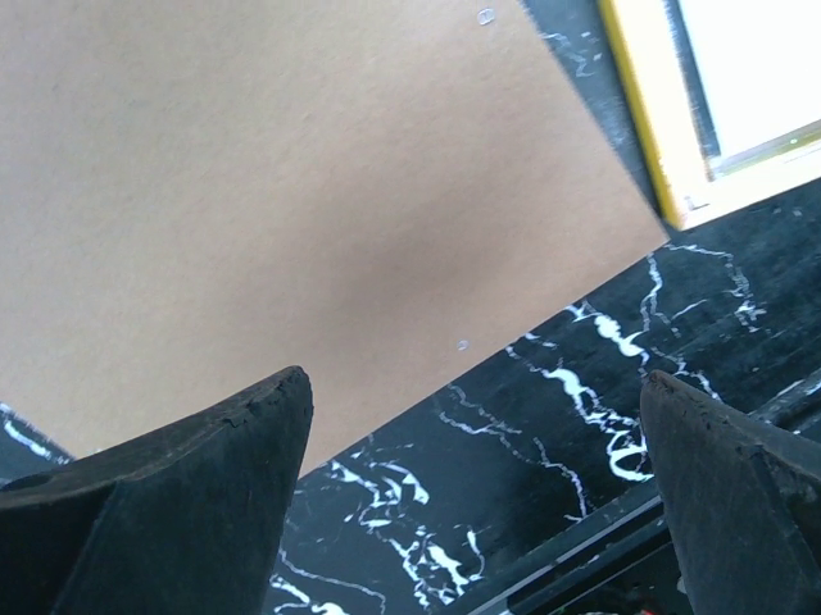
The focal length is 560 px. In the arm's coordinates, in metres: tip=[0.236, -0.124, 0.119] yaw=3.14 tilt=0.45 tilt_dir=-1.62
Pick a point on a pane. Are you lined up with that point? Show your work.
Pane: at (797, 58)
Going straight down, the gripper lands at: (471, 257)
Error right in the picture ≈ 0.115 m
Error up in the picture ≈ 0.080 m
Picture right, in the arm's axes = (cos(yaw), sin(yaw)) = (cos(3.14), sin(3.14)) = (-1.000, 0.002)
Picture up, in the arm's axes = (-sin(yaw), cos(yaw)) = (-0.002, -1.000)
Move = error right · picture right + error up · picture up = 0.115 · (-1.000, 0.002) + 0.080 · (-0.002, -1.000) = (-0.115, -0.080) m
New position = tip + move = (0.236, -0.124) + (-0.115, -0.080) = (0.121, -0.204) m
Length of the move = √((-0.115)² + (-0.080)²) = 0.140 m
Lined up (within 0.02 m)? 0.140 ≥ 0.02, so no
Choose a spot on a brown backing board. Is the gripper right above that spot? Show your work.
Brown backing board: at (275, 182)
Going straight down, the gripper lands at: (471, 257)
Error right in the picture ≈ -0.080 m
Error up in the picture ≈ 0.033 m
Picture right, in the arm's axes = (cos(yaw), sin(yaw)) = (cos(3.14), sin(3.14)) = (-1.000, 0.002)
Picture up, in the arm's axes = (-sin(yaw), cos(yaw)) = (-0.002, -1.000)
Move = error right · picture right + error up · picture up = -0.080 · (-1.000, 0.002) + 0.033 · (-0.002, -1.000) = (0.080, -0.033) m
New position = tip + move = (0.236, -0.124) + (0.080, -0.033) = (0.316, -0.157) m
Length of the move = √(0.080² + (-0.033)²) = 0.087 m
Lined up (within 0.02 m)? 0.087 ≥ 0.02, so no
